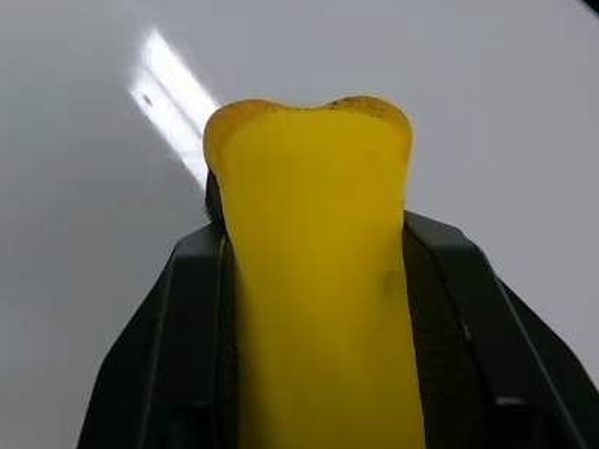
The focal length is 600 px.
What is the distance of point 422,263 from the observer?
0.086 metres

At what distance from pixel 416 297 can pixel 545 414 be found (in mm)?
26

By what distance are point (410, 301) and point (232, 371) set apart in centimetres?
2.9

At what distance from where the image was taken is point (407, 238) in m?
0.094

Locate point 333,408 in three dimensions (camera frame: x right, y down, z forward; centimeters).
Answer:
(0.4, 2.5, 8.2)

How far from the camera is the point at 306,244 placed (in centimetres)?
8.8

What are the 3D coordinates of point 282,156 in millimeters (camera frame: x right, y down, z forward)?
(-3, -11, 92)

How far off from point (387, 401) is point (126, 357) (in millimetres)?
37

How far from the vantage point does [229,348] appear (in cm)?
7.8

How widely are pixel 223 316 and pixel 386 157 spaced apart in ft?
0.125

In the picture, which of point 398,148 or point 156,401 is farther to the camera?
point 398,148

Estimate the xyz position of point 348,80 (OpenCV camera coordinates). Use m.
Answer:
(0.012, -0.035, 0.146)

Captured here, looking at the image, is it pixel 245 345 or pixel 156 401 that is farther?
pixel 245 345

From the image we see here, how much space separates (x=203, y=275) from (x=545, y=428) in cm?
4.3

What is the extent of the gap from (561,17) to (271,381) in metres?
0.124

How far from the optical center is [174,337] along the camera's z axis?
2.70 inches

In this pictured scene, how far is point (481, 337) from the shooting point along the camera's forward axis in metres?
0.070

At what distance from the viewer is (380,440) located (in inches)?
3.26

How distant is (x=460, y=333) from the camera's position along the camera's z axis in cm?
7.2

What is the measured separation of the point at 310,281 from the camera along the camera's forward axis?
0.284ft

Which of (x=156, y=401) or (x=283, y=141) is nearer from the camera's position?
(x=156, y=401)
